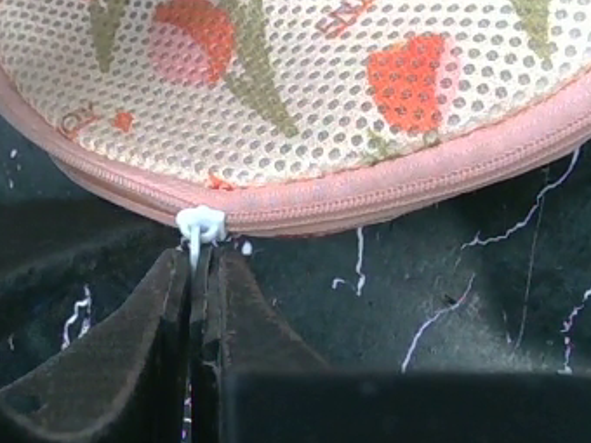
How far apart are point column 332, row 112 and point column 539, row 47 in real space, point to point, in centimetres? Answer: 4.0cm
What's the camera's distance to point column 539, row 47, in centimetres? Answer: 14.2cm
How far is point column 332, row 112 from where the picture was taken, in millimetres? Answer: 149mm
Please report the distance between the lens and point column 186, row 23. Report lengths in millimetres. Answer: 169mm
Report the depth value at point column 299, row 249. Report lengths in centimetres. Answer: 25.4cm
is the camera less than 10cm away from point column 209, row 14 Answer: No
